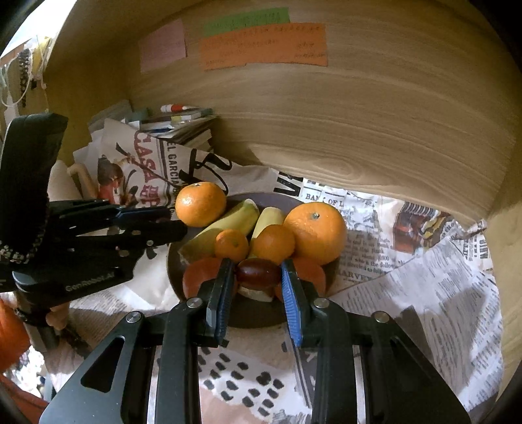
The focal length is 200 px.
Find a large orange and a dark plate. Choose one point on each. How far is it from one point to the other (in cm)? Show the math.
Large orange: pixel (315, 233), depth ~ 17.2 cm
Dark plate: pixel (331, 272), depth ~ 18.2 cm
Offset across the image ~ 4.5 cm
Depth offset = 18.2 - 17.2 = 1.0 cm
Straight-line distance = sqrt(offset across the image**2 + depth offset**2) = sqrt(4.5**2 + 1.0**2) = 4.6 cm
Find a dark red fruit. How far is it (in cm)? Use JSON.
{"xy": [258, 274], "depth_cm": 11.1}
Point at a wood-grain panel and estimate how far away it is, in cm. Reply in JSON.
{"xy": [359, 130], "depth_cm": 22.4}
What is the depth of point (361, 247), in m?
0.23
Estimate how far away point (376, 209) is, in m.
0.27
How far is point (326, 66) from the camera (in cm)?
18.7
